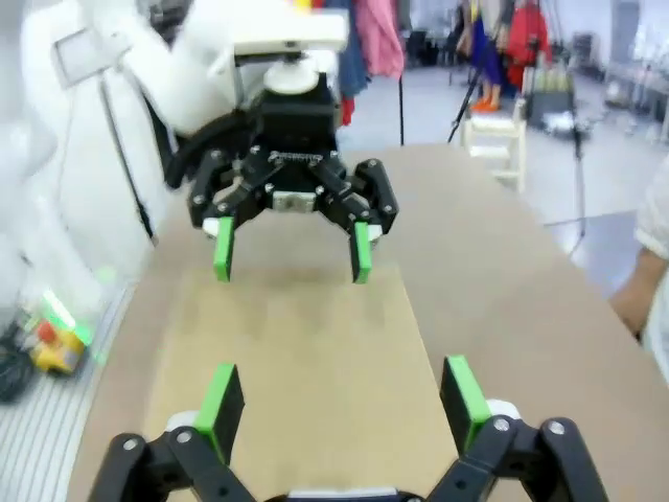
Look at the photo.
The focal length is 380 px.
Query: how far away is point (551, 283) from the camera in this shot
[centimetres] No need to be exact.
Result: 40 centimetres
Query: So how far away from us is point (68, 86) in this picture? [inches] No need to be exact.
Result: 26 inches
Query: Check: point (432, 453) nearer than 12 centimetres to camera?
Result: No
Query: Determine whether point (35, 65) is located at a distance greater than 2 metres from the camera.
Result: No
